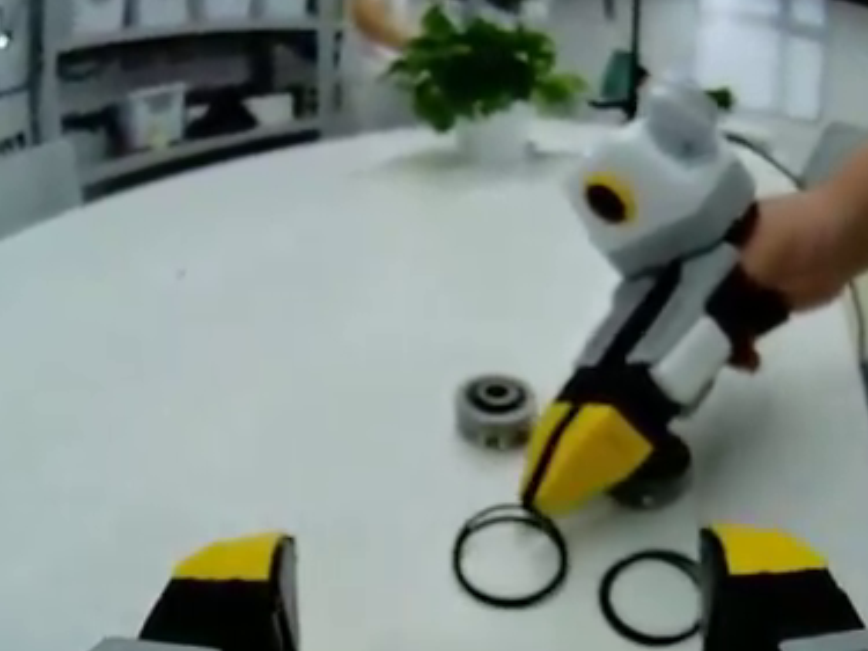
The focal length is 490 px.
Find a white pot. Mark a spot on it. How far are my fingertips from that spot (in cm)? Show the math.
Where the fingertips would meet: at (505, 542), depth: about 11.6 cm
White pot: at (494, 140), depth: about 87.8 cm
Forward = object depth - fingertip depth = 87.8 - 11.6 = 76.2 cm
Right of the fingertips: about 0.1 cm
Down from the fingertips: about -37.7 cm
Distance = sqrt(forward^2 + right^2 + down^2) = sqrt(76.2^2 + 0.1^2 + (-37.7)^2) = 85.0 cm
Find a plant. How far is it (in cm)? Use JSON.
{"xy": [473, 70], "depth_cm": 78.7}
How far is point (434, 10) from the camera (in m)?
0.78
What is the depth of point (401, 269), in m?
0.44
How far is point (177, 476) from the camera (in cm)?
19.8
